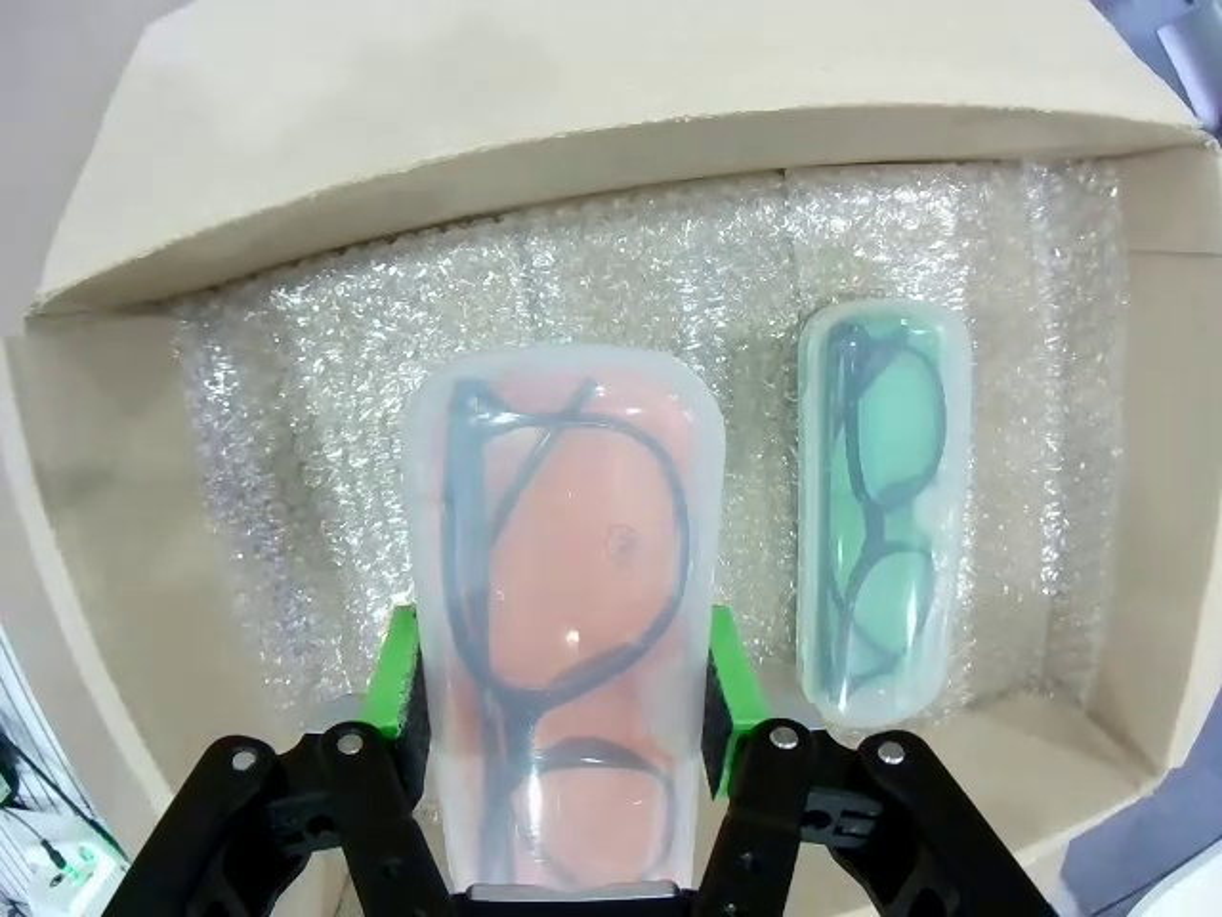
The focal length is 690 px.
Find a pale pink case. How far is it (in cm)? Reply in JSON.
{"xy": [564, 554], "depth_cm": 12.7}
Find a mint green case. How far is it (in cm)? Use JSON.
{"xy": [883, 509], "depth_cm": 22.8}
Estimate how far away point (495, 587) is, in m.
0.126
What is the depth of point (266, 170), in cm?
13.8
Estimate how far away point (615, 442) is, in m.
0.126
